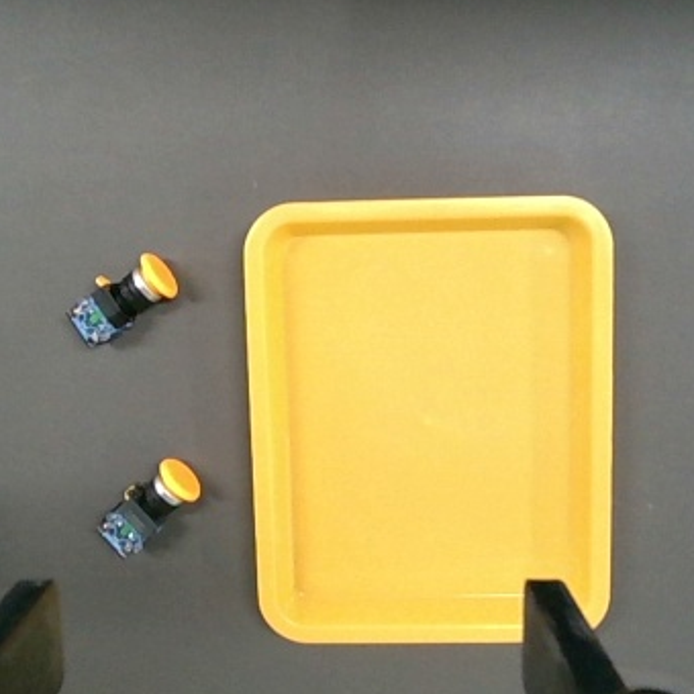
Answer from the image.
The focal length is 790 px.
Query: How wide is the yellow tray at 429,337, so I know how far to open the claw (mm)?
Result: I'd estimate 268 mm.
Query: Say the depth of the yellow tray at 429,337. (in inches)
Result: About 23.8 in from the camera.
